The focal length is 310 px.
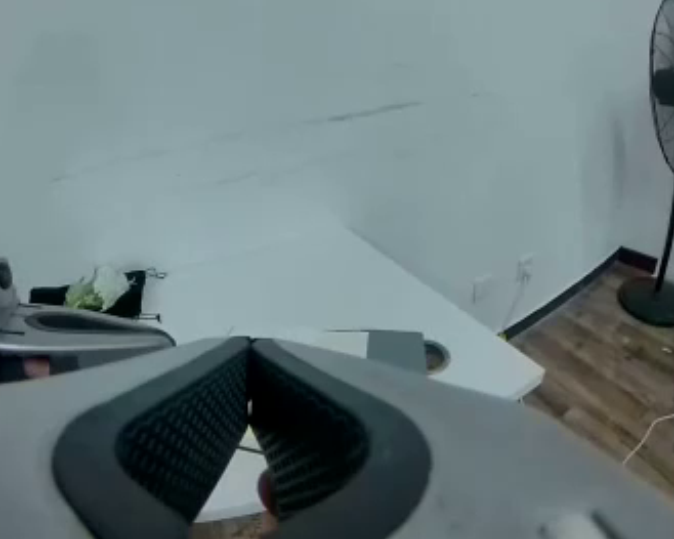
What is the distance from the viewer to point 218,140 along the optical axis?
25.45 inches

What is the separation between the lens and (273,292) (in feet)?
2.095

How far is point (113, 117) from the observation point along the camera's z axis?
0.525 meters

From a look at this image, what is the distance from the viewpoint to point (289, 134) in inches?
27.94

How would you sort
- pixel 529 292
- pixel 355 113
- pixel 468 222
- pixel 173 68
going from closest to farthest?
pixel 173 68
pixel 355 113
pixel 468 222
pixel 529 292

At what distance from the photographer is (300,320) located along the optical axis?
54.9cm

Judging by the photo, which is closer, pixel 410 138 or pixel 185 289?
pixel 185 289

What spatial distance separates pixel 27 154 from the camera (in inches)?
18.47

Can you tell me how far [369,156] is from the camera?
82.1 cm

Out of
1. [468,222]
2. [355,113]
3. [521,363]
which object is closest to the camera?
[521,363]

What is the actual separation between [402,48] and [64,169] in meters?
0.953

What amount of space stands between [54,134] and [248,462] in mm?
773

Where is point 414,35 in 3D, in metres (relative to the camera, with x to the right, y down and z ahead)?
(0.255, -0.631, 0.726)

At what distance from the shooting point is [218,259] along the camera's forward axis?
77.8 cm

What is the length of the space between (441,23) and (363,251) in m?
0.710

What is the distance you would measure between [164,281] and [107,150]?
14.02 inches

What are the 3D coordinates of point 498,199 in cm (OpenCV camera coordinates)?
(59.1, -22.5, 109.0)

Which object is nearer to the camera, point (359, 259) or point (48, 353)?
point (48, 353)

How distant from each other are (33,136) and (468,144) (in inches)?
48.82

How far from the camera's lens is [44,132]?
0.466m

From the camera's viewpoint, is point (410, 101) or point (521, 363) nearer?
point (521, 363)

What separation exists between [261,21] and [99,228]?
66.1 cm

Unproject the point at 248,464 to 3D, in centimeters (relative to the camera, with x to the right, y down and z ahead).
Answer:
(-8.8, 22.6, 33.4)
